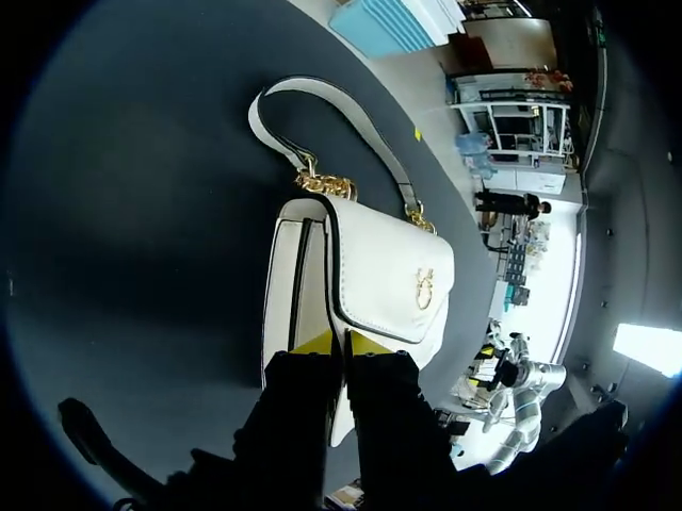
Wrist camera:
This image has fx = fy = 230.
* **distance between pixel (415, 395) and the bag located at (384, 272):** 7.2 cm
* **sensor-to-bag located at (384, 272) distance:** 12.6 cm
* **depth at the strap located at (360, 119):** 17.5 cm
* **Euclidean distance the strap located at (360, 119) to pixel (237, 308):** 18.1 cm
* **depth reading for pixel (465, 303):** 58.7 cm
* **range to pixel (415, 395):** 6.5 cm
